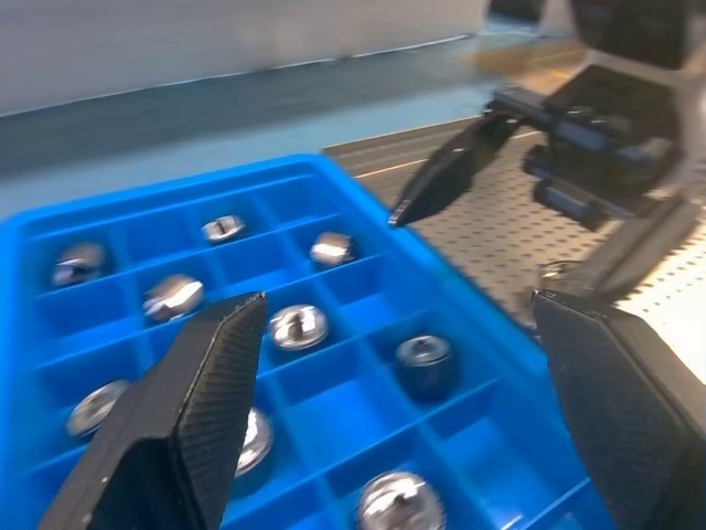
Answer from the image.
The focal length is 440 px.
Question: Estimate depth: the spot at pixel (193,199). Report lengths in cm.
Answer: 33.5 centimeters

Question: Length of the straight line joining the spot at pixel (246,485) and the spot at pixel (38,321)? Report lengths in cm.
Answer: 15.3 centimeters

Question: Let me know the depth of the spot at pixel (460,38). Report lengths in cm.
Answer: 93.2 centimeters

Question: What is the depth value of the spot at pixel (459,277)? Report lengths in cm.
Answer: 25.0 centimeters

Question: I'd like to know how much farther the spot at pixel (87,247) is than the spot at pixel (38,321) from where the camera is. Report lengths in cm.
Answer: 5.9 centimeters

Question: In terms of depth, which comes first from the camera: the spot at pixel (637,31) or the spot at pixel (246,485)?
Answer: the spot at pixel (637,31)

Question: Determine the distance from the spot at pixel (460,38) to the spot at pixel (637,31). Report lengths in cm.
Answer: 89.2 centimeters

